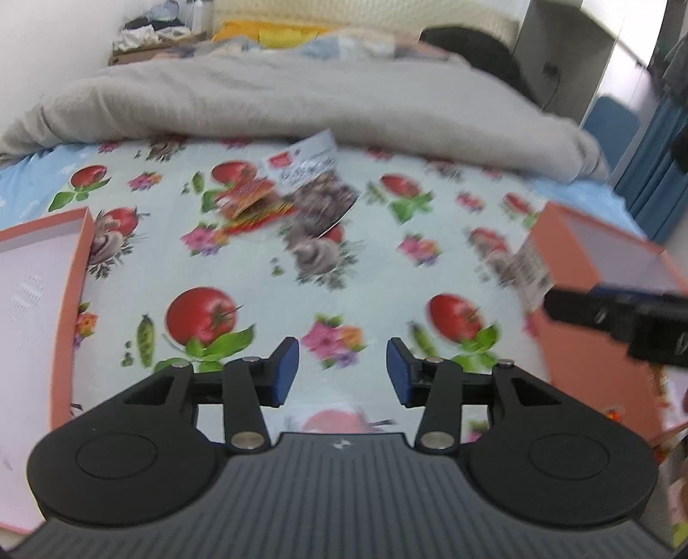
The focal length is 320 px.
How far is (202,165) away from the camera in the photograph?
44.1 centimetres

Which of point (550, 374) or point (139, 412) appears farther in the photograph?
point (550, 374)

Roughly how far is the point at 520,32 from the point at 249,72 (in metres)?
1.917

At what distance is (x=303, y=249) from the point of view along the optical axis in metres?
0.359

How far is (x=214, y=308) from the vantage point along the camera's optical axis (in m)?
0.283

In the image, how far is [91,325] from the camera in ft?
0.763

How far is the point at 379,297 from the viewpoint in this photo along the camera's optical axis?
332 mm

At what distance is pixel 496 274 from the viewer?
39.6 centimetres

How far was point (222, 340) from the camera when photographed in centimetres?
26.1

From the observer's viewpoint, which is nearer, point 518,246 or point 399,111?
point 518,246

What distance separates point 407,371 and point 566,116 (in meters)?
2.279

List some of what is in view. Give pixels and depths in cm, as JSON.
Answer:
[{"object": "orange box lid", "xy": [82, 258], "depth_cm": 25.7}, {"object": "grey duvet", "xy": [301, 99], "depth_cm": 50.2}]

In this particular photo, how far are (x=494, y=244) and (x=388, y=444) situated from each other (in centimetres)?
44.3

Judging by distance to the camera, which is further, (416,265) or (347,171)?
(347,171)

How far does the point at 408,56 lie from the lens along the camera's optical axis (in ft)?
2.635

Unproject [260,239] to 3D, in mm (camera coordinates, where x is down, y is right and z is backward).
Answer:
(-35, -94, -358)

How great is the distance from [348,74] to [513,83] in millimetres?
728

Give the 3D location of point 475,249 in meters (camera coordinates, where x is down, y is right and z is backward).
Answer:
(-0.028, 0.184, -0.421)
